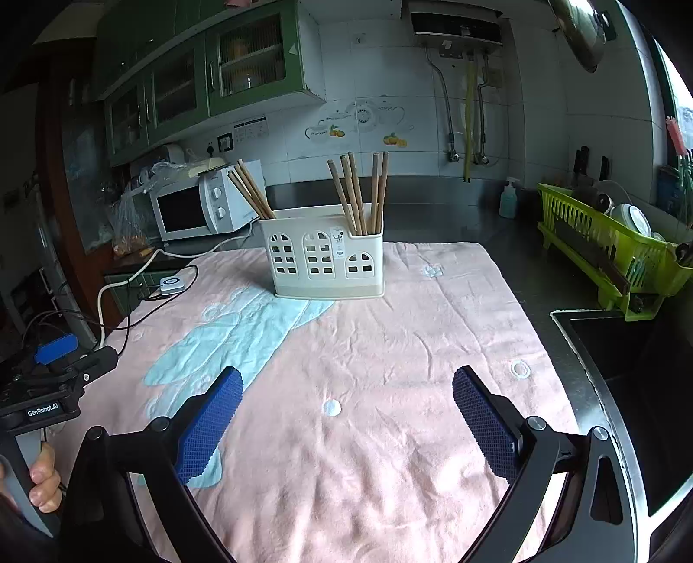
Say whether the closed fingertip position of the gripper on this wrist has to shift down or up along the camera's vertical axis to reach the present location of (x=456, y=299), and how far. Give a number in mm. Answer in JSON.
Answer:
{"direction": "up", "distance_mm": 28}

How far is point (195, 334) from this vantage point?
39.2 cm

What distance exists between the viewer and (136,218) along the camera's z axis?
96.5 centimetres

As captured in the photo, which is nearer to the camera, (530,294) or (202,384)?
(202,384)

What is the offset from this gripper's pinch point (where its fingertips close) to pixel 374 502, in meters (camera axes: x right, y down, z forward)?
(0.023, 0.138, 0.045)

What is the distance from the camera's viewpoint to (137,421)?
0.238 metres

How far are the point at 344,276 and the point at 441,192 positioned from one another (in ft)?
2.773

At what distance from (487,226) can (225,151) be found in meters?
1.200

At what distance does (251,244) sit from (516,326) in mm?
740

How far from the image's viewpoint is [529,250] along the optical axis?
0.608m

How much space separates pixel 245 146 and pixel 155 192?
1.551ft

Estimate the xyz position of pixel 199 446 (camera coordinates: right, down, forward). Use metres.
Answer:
(-0.047, 0.048, 0.065)

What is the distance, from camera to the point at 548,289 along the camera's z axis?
1.439ft

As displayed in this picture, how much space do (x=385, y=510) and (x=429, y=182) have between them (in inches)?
44.56

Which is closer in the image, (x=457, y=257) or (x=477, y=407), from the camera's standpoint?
(x=477, y=407)

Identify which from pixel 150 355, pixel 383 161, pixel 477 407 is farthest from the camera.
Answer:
pixel 150 355

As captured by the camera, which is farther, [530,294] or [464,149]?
[464,149]

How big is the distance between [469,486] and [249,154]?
1354 millimetres

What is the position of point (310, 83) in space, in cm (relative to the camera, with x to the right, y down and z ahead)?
(-12.1, -72.4, 69.6)

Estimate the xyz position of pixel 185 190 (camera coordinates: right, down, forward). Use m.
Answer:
(-0.619, -0.404, 0.840)

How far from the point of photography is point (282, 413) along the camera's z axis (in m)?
0.264

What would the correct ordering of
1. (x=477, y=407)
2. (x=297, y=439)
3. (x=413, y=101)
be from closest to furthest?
(x=477, y=407) → (x=297, y=439) → (x=413, y=101)

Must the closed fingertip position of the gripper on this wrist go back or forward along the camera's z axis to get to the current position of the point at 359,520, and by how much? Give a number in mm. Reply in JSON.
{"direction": "forward", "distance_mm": 30}

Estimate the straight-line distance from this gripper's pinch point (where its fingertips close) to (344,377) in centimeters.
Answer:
18.1

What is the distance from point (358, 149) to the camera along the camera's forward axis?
101.9cm

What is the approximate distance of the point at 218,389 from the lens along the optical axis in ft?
0.286

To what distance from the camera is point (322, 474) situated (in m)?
0.200
